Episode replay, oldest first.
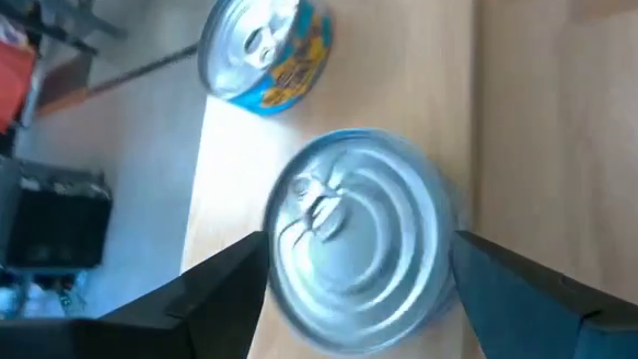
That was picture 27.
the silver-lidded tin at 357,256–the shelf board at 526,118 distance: 115 millimetres
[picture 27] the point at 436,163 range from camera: 153 millimetres
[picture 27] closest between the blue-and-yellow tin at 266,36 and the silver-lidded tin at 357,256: The silver-lidded tin
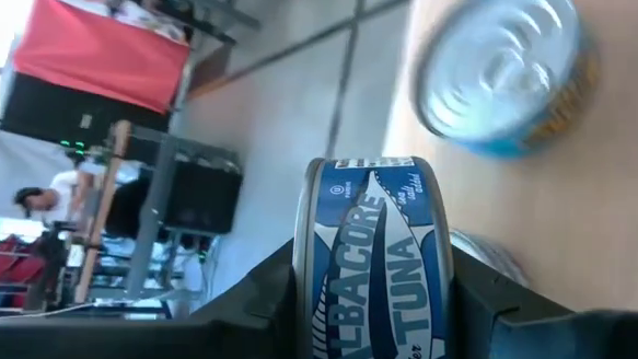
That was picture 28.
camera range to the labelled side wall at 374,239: 75 millimetres
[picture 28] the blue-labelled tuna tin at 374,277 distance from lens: 72 millimetres
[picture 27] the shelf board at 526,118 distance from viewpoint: 173 millimetres
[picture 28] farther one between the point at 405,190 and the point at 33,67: The point at 33,67
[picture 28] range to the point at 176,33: 4022 millimetres
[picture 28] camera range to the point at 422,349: 69 millimetres
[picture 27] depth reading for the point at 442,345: 135 millimetres
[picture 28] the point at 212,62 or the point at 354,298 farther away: The point at 212,62
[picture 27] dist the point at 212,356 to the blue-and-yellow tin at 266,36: 166 millimetres
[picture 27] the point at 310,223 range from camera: 146 millimetres
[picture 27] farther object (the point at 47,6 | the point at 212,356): The point at 47,6
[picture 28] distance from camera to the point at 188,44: 4252 millimetres
